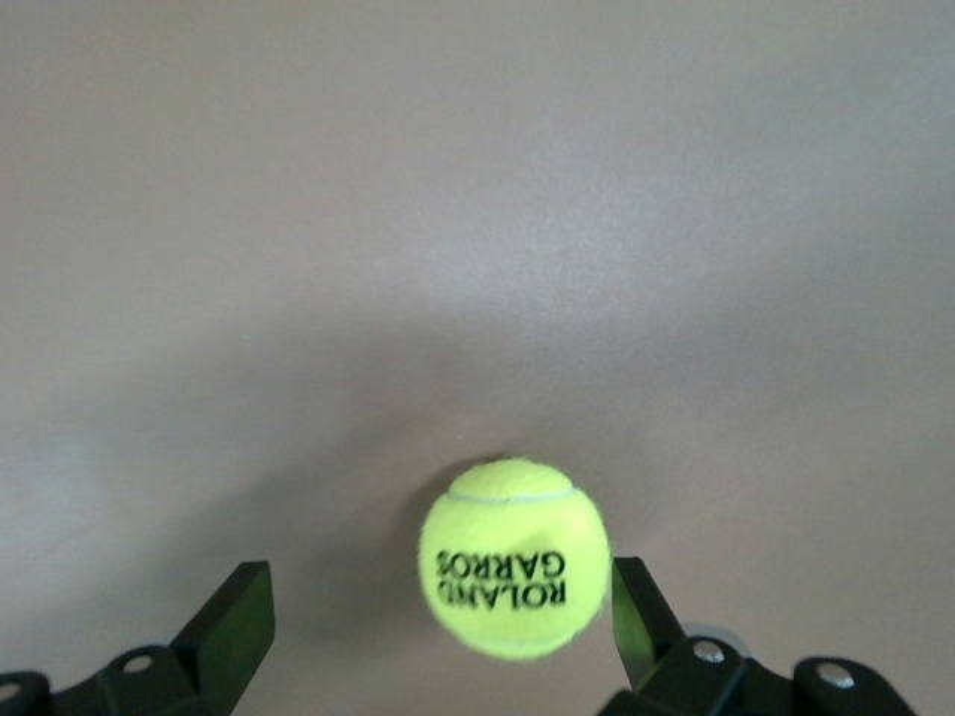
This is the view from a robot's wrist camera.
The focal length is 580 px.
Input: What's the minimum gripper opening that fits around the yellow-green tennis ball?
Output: 2.6 inches
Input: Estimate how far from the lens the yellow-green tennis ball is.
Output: 7.6 inches
